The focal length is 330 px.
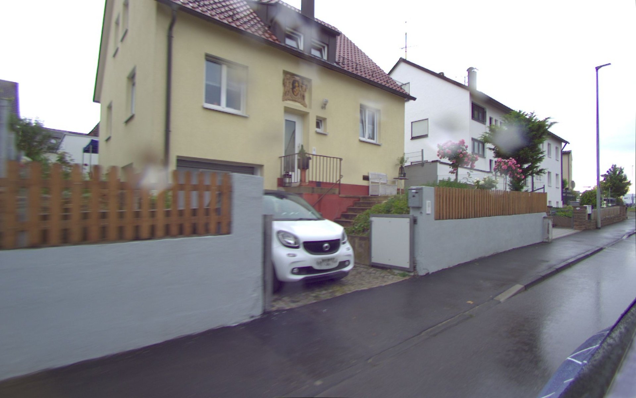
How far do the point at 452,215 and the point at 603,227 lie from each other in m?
14.6

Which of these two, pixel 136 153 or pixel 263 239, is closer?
pixel 263 239

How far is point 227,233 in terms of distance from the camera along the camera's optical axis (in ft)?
12.0

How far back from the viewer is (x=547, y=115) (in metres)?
10.4

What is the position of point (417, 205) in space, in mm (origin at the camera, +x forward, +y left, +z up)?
(6324, -1995, -183)

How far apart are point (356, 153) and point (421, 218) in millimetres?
5953

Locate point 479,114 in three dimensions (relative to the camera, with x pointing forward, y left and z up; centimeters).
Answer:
(2032, -1027, 477)

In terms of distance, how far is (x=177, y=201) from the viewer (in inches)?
130

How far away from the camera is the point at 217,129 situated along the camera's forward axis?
337 inches

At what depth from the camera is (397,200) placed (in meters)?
8.10

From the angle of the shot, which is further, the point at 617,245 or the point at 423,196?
the point at 617,245

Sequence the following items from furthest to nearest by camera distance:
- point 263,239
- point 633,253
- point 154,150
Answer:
point 633,253 → point 154,150 → point 263,239

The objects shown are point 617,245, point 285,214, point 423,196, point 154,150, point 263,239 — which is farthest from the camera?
point 617,245

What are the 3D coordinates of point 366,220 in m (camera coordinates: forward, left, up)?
(7.78, -1.24, -0.58)

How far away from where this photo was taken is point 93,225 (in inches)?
112

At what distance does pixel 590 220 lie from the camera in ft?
52.0

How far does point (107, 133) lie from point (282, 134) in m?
7.81

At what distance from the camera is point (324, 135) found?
10936mm

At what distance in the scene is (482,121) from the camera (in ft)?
67.0

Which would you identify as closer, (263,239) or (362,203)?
(263,239)

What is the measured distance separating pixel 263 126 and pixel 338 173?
3.19 m

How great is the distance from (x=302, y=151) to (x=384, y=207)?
382cm

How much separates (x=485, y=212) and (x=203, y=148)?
7170mm
